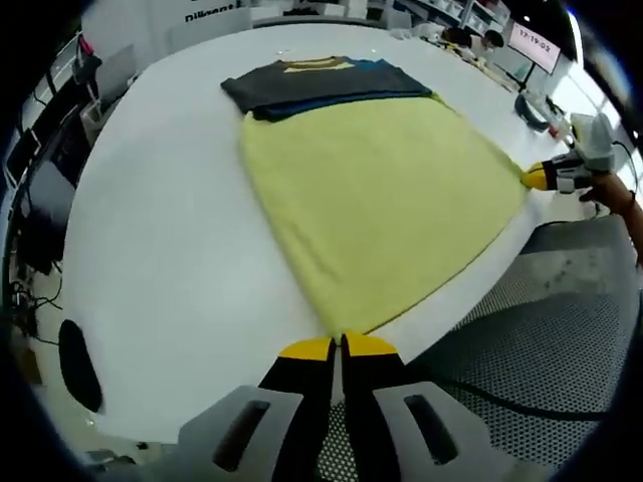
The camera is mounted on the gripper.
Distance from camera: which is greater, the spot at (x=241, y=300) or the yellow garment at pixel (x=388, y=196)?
the yellow garment at pixel (x=388, y=196)
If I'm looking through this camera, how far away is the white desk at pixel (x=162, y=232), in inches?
approx. 5.8 in
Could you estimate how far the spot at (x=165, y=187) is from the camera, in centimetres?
approx. 16.6 cm
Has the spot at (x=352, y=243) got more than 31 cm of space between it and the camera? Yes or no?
no
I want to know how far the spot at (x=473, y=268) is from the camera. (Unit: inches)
approx. 6.2 in
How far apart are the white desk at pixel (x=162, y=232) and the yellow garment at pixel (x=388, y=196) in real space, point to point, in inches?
approx. 8.0 in
